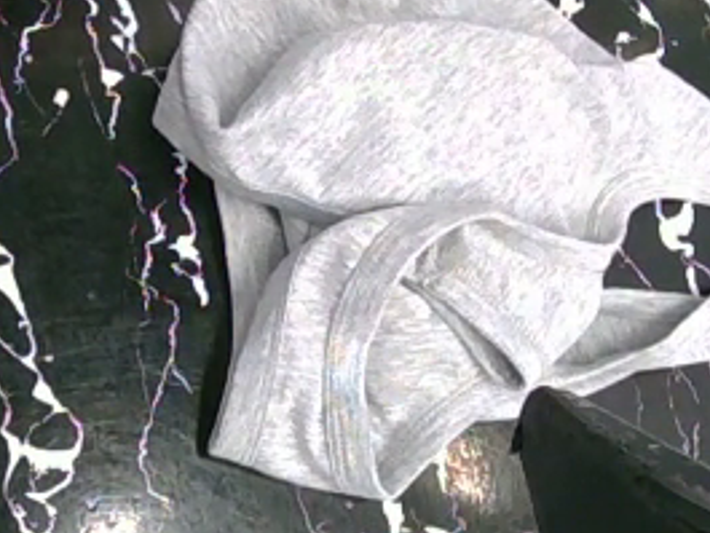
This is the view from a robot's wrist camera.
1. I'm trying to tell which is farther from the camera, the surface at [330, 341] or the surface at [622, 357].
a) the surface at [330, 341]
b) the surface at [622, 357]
b
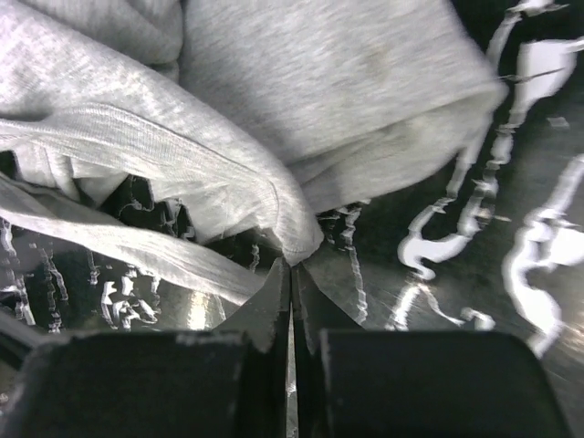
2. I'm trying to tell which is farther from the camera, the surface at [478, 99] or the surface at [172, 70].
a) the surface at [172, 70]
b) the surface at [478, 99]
a
